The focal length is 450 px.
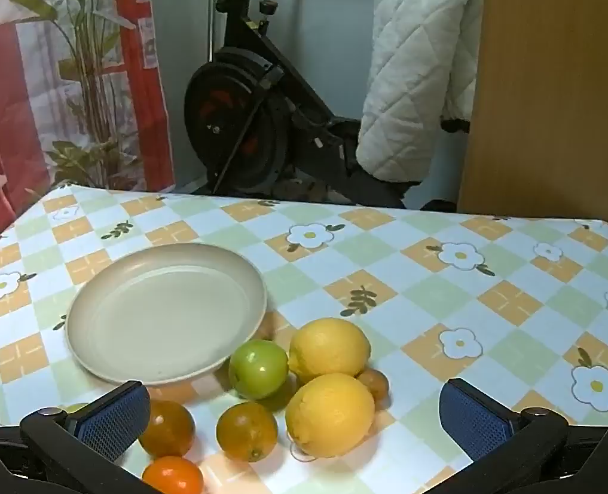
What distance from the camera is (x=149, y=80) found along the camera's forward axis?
1.128 m

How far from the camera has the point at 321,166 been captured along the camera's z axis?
1333mm

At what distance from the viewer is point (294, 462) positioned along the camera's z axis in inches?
11.62

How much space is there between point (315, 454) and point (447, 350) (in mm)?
165

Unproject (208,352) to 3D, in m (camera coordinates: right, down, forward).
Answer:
(-0.084, 0.092, 0.381)

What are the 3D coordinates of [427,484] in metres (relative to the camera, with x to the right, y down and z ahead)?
(0.088, 0.166, 0.274)

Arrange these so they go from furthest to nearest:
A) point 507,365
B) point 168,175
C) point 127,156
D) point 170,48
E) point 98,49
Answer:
point 170,48, point 168,175, point 127,156, point 98,49, point 507,365

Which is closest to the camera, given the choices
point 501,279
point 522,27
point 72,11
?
point 501,279

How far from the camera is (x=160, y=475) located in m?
0.253

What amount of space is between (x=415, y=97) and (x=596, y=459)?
2.737ft

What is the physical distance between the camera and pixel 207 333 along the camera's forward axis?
1.310 ft

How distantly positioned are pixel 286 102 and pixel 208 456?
1161 mm

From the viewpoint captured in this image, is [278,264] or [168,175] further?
[168,175]

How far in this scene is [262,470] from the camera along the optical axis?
0.290m

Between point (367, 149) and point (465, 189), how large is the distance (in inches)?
10.33

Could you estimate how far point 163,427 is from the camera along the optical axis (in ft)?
0.920

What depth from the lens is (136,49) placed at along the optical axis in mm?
1057

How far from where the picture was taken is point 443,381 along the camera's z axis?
350 mm

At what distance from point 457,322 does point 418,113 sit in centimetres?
54.3

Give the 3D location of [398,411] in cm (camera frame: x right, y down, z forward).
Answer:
(7.5, 12.8, 32.9)

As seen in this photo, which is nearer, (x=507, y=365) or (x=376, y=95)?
(x=507, y=365)

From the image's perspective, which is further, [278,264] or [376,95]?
[376,95]

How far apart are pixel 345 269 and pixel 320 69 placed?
118.0 centimetres
